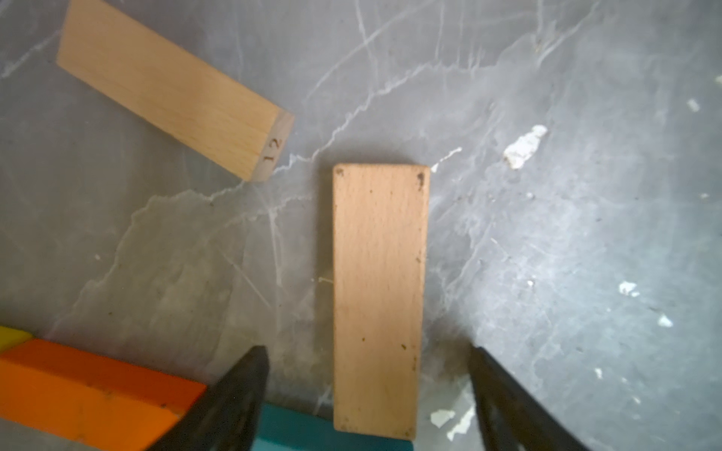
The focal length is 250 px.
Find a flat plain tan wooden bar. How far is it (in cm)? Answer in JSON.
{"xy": [379, 301], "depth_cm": 8.3}
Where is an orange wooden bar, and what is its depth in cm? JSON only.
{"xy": [90, 393], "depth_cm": 10.2}
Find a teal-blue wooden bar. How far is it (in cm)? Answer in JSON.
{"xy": [288, 429], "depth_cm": 10.0}
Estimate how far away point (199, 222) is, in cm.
10.2
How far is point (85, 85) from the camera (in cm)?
9.9
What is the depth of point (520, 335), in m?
0.093
